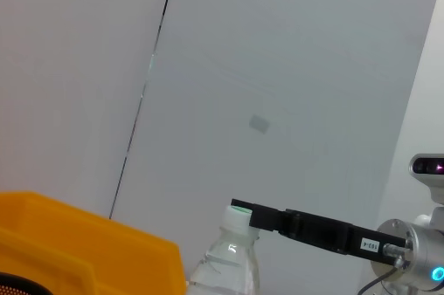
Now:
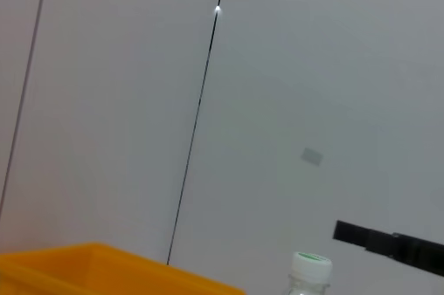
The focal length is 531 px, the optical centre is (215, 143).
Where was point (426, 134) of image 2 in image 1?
[371, 109]
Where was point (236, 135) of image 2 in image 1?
[187, 97]
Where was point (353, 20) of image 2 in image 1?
out of view
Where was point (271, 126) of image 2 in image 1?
[222, 90]
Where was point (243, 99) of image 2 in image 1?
[196, 61]
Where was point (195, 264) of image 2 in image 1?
[136, 223]
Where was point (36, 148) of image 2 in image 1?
out of view
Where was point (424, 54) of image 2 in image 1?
[376, 30]
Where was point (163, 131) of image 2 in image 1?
[111, 85]
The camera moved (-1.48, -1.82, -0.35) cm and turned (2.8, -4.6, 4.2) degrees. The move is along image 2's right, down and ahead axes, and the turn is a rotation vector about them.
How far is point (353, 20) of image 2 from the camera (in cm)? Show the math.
Match in image 1: out of view, so can't triangulate
Depth ~ 80.4 cm
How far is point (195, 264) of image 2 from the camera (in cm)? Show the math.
Match in image 1: (136, 223)
Lens distortion: small
Corrected for the turn = (136, 223) rotated by (-2.8, 4.6, -4.2) degrees = (186, 253)
Shift in y = 253 - 264 = -11 px
Pixels from centre = 253 - 143 = 110 px
Depth = (focal length * move down - pixels from centre * move ahead) / shift = (531 * (-1.82) - 110 * (-0.35)) / (-11) = (-966.42 - (-38.5)) / (-11) = -927.92 / (-11) = 84.4 cm
